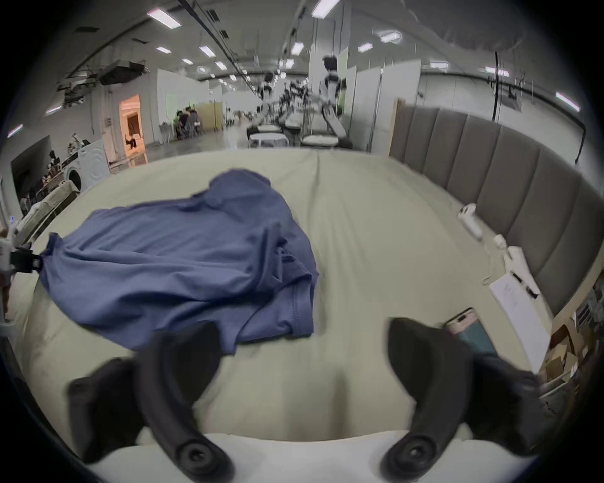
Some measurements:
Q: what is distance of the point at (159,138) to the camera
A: 175.5 in
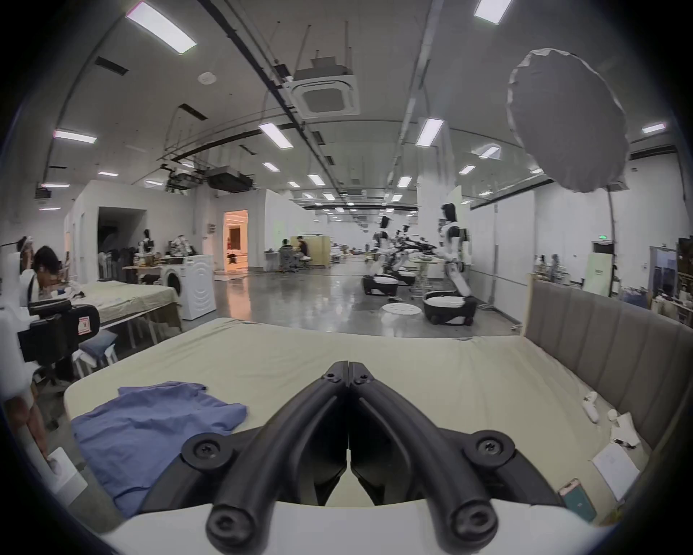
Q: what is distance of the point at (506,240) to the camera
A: 98.1 in
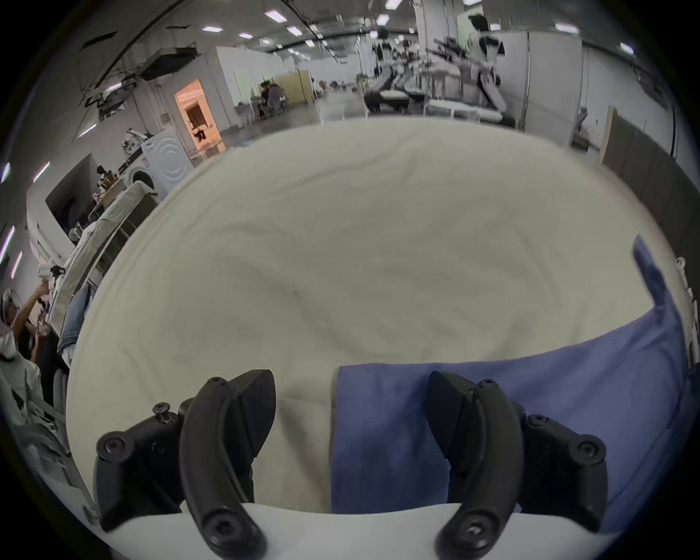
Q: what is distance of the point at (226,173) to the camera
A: 15.3 in
